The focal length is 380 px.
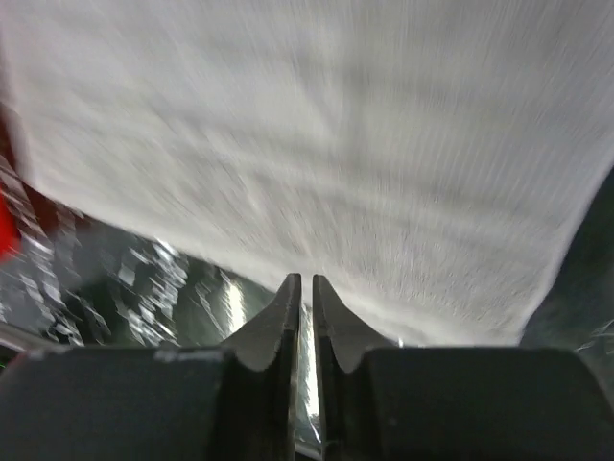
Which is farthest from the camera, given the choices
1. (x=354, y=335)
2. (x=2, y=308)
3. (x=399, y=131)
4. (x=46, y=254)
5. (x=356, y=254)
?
(x=2, y=308)

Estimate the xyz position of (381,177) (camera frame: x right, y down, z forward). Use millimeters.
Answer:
(37, -30, 195)

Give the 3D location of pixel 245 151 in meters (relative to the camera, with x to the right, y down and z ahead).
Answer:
(-0.038, -0.049, 0.220)

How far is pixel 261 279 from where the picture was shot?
258 mm

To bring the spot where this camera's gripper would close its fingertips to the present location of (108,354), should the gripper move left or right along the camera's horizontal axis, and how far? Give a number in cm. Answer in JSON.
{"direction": "left", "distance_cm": 1.7}

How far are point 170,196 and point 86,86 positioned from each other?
0.09m

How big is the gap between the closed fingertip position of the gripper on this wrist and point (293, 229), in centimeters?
8.5

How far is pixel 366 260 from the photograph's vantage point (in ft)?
0.72

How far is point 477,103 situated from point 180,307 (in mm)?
257

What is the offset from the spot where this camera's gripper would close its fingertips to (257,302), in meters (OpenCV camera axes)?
(-0.036, 0.029, 0.120)

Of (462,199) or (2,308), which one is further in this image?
(2,308)

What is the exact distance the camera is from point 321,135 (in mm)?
198

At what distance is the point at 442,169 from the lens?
182mm

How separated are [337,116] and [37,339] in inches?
17.73

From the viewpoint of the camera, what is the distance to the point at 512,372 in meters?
0.03

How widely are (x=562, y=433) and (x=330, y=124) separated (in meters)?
0.18

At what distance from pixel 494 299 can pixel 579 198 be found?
0.214ft

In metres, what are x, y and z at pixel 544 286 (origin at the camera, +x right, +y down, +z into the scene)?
(0.117, 0.026, 0.187)

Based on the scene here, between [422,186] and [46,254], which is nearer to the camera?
[422,186]

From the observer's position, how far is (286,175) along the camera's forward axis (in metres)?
0.22

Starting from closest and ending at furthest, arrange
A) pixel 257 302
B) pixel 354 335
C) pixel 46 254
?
pixel 354 335, pixel 257 302, pixel 46 254

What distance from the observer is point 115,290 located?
1.089 ft

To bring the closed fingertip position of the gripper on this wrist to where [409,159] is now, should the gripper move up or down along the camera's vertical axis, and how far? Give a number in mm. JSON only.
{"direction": "up", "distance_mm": 56}

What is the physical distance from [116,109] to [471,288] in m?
0.24

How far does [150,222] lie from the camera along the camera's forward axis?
10.87 inches

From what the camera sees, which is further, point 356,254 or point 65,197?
point 65,197

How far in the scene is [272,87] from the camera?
7.76 inches
